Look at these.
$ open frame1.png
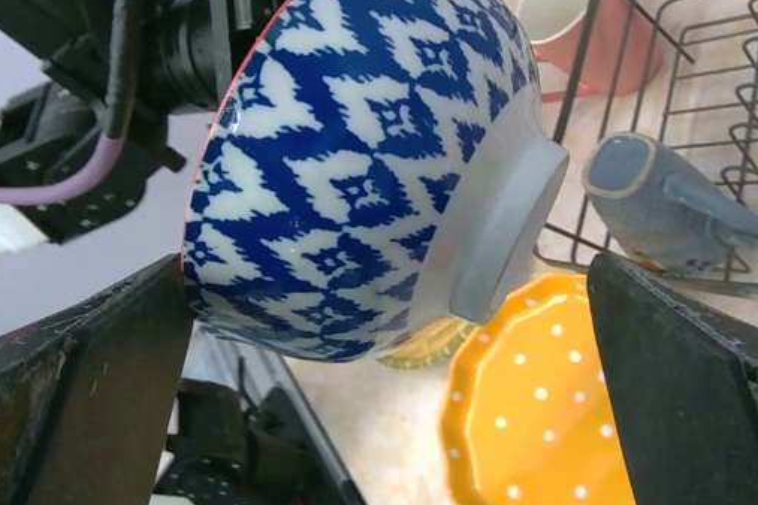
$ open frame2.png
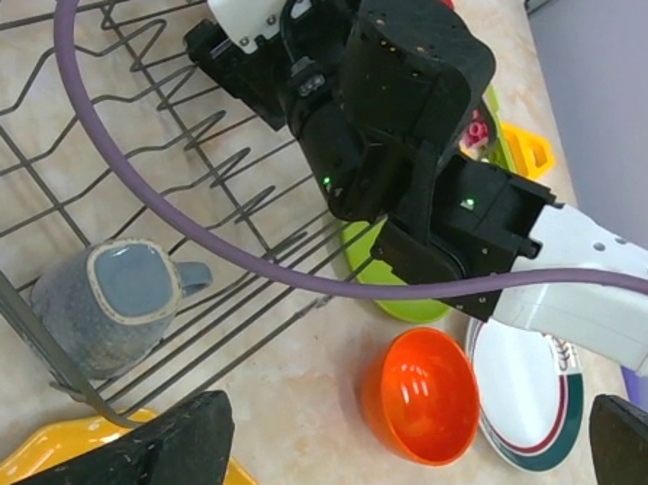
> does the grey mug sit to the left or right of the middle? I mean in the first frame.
Right.
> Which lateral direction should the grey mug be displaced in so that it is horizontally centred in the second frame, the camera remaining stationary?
Right.
